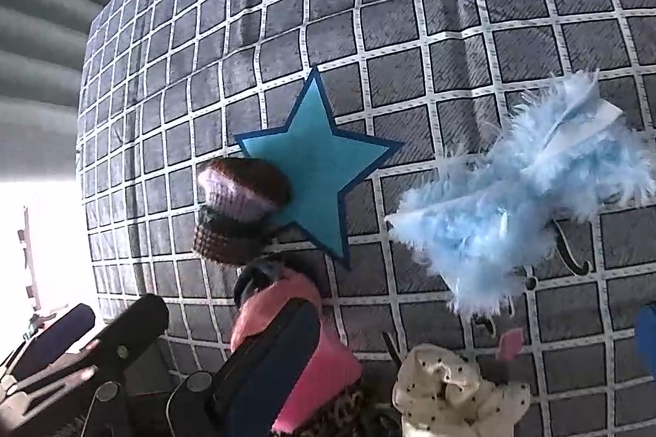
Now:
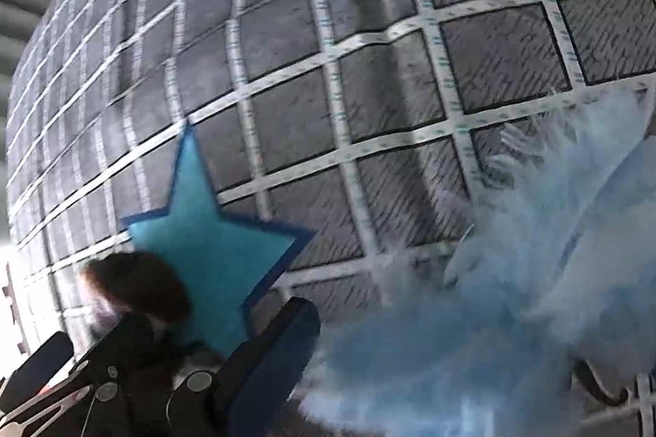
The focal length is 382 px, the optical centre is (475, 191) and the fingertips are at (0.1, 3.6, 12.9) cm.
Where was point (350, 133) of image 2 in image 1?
[434, 87]
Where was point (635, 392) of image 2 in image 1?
[594, 267]
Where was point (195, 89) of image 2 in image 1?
[324, 50]
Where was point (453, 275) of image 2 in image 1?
[490, 157]
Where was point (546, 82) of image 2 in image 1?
[549, 70]
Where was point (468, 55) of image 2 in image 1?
[507, 51]
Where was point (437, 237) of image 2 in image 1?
[480, 150]
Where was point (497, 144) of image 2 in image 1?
[519, 99]
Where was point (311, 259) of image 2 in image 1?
[399, 160]
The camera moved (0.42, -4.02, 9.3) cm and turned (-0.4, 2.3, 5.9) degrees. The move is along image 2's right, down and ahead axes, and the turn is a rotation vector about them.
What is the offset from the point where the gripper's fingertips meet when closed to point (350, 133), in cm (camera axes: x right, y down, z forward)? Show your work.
In image 1: (434, 87)
Lens distortion: small
Without the rotation = (434, 87) rotated by (0.4, -2.3, -5.9) degrees = (408, 89)
Parallax in x = 408 - 350 = 58 px
Pixels from centre = 408 - 475 = -67 px
Depth = (focal length * move right - pixels from centre * move ahead) / parallax = (382 * 0.42 - (-67) * 9.3) / 58 = (160.44 - (-623.1)) / 58 = 783.54 / 58 = 13.5 cm
Right of the camera: about -4.6 cm
Down from the camera: about -2.2 cm
From the fingertips = (right, down, depth) - fingertips = (-4.6, -2.2, 13.5) - (0.1, 3.6, 12.9) = (-4.7, -5.8, 0.6) cm
Would closing now pinch that exact spot? no
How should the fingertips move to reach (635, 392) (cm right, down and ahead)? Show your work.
In image 1: (594, 267)
Lens distortion: too large to triangulate
Estimated depth: about 11.8 cm
Right of the camera: about 6.0 cm
Down from the camera: about 7.5 cm
From the fingertips = (right, down, depth) - fingertips = (6.0, 7.5, 11.8) - (0.1, 3.6, 12.9) = (5.9, 3.9, -1.1) cm
Would closing now pinch that exact spot? no
